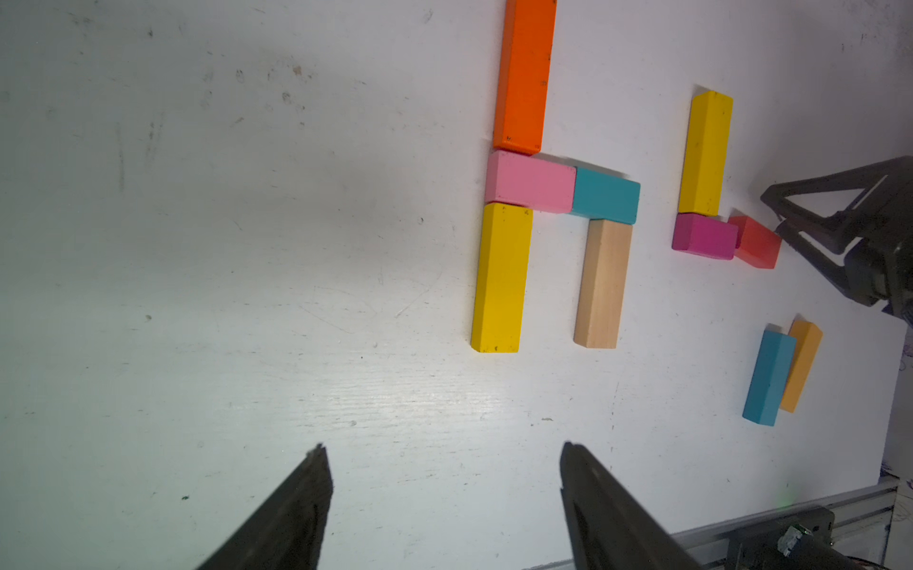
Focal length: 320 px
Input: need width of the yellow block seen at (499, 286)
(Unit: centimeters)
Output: About 3.1cm
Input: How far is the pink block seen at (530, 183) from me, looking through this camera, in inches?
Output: About 7.9in
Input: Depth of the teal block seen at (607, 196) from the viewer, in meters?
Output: About 0.223m
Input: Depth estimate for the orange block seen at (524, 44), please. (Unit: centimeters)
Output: About 19.2cm
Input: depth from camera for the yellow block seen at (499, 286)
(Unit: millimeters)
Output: About 202mm
